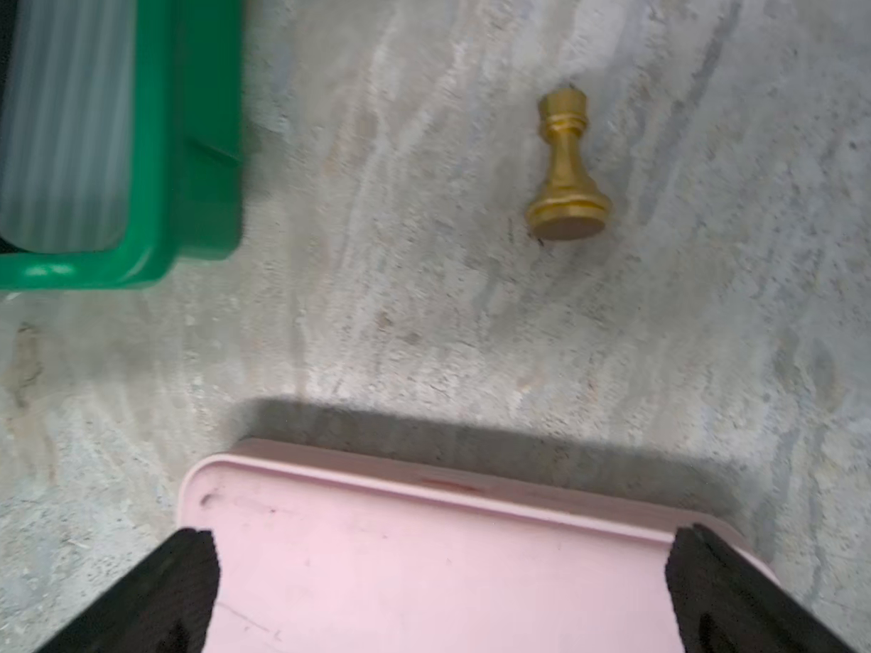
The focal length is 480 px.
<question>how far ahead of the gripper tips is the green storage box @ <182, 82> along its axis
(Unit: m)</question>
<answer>0.101 m</answer>
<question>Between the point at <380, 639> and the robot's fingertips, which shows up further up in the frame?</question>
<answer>The robot's fingertips</answer>
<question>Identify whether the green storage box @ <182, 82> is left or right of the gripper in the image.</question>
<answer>Left</answer>
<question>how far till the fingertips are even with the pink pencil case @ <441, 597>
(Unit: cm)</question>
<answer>4.8 cm</answer>
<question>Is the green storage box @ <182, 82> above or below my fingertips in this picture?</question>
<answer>Above</answer>
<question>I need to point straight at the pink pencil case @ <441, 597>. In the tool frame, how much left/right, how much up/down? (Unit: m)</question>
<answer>Right 0.003 m; down 0.090 m</answer>
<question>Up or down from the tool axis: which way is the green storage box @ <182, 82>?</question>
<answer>Up</answer>
